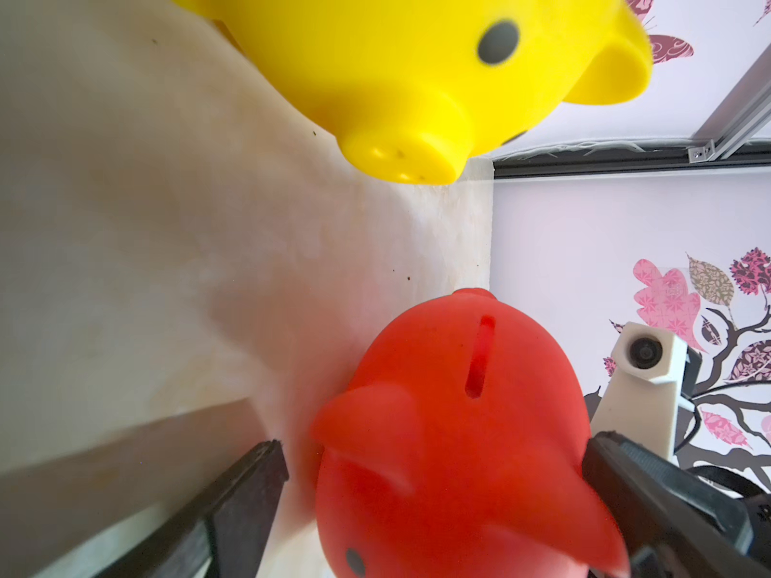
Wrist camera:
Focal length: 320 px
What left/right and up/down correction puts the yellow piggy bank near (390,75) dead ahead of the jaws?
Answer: Left: 1 cm / up: 9 cm.
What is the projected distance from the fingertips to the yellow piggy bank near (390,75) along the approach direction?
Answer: 1 cm.
